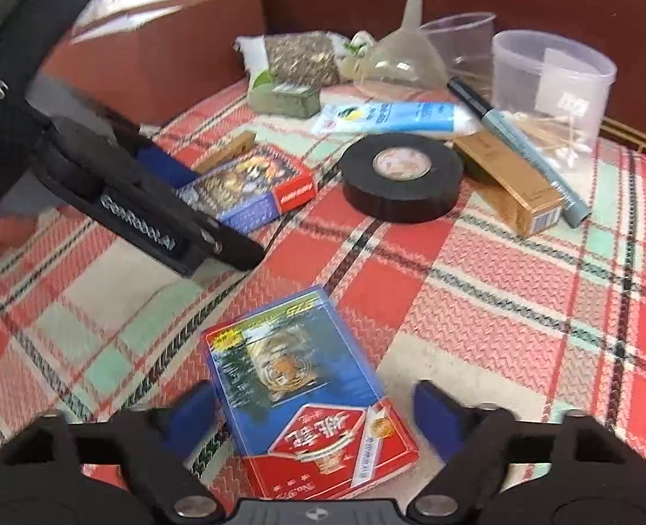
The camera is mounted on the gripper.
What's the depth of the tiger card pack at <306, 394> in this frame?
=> About 13.6 centimeters.
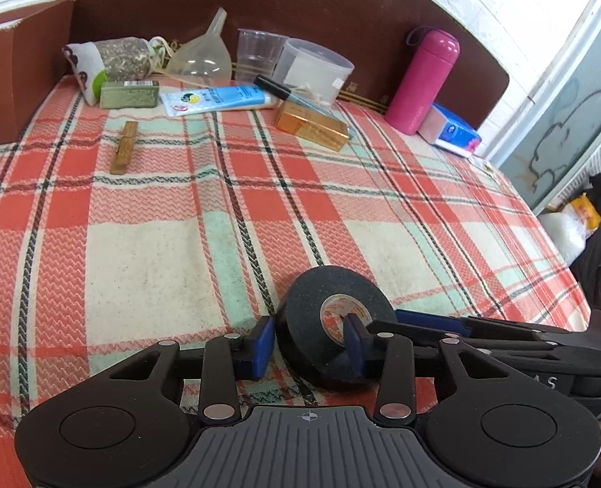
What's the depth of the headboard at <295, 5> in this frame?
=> About 31.2 centimeters.
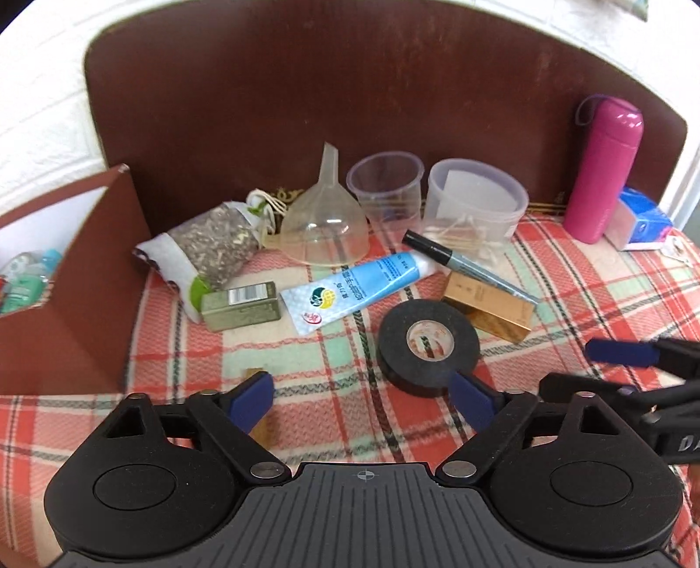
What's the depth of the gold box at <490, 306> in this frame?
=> About 25.6 centimeters.
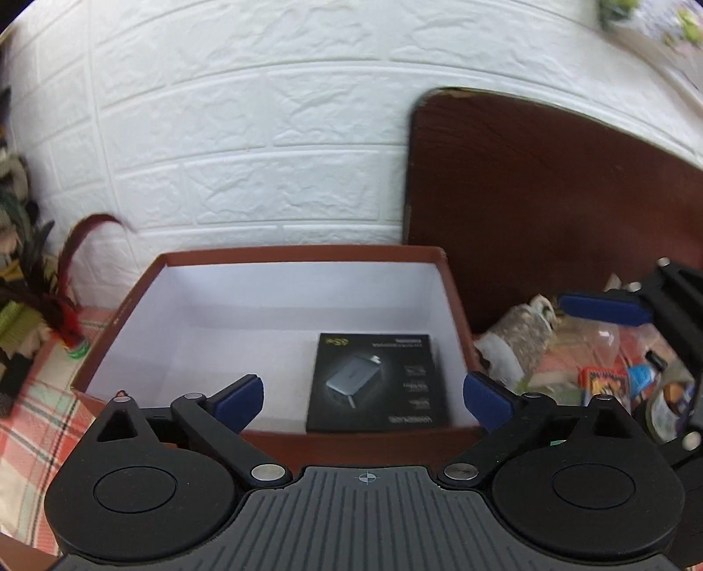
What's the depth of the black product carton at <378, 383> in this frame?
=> About 25.7 centimeters.
